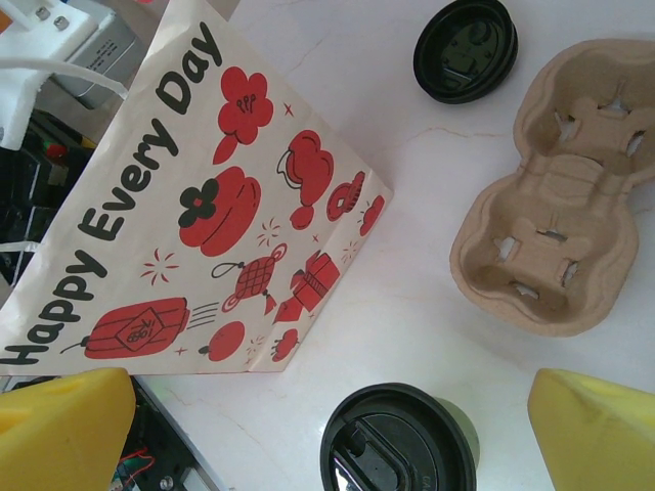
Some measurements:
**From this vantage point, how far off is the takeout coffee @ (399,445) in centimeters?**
21.3cm

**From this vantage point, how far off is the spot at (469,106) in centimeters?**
37.9cm

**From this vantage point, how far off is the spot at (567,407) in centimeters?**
8.1cm

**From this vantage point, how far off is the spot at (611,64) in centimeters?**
28.3cm

